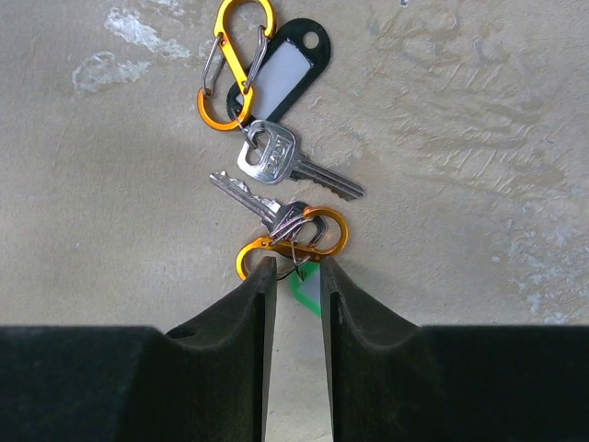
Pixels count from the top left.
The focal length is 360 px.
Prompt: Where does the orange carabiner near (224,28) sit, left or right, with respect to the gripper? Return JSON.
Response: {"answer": "left"}

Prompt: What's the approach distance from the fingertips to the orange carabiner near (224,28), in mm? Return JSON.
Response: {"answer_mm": 59}

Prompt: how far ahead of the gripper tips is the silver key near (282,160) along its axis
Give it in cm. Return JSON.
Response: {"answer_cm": 3.2}

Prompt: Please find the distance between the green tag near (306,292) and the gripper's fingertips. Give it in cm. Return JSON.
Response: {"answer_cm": 1.9}

